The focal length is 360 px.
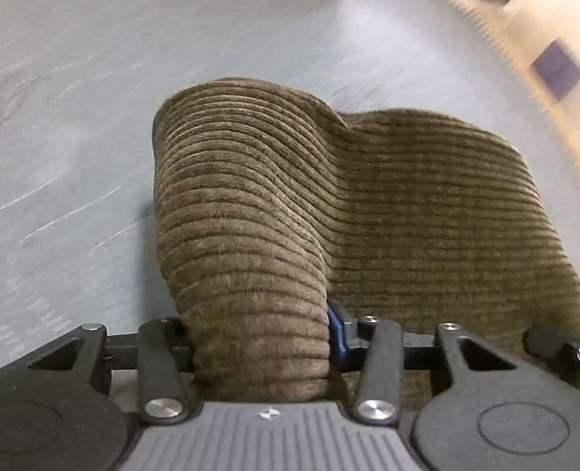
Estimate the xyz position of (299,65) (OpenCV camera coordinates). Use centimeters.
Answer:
(1.7, -26.7, 53.8)

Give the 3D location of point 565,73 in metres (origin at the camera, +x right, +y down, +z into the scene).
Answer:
(1.229, -0.699, 1.165)

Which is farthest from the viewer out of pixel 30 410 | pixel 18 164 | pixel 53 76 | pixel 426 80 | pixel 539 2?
pixel 539 2

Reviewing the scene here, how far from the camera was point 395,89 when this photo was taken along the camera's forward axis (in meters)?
0.632

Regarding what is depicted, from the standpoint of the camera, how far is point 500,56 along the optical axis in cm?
129.7

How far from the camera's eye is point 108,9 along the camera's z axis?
1.392ft

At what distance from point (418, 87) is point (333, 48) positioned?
202mm

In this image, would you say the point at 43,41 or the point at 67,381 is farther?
the point at 43,41

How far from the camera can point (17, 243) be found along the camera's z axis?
245 millimetres

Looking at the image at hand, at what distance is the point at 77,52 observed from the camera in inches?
14.39

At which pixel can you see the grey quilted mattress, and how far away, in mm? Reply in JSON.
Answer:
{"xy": [39, 85], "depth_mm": 323}

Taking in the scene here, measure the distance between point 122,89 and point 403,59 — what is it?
1.997 ft

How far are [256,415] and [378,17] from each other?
0.971 metres

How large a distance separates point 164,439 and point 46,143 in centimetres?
35.1

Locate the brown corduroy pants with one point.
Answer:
(379,202)

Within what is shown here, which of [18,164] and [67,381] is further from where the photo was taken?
[18,164]

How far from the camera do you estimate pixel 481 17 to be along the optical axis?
53.37 inches

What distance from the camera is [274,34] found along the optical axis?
21.73 inches

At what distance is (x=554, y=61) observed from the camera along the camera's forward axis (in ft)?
3.671
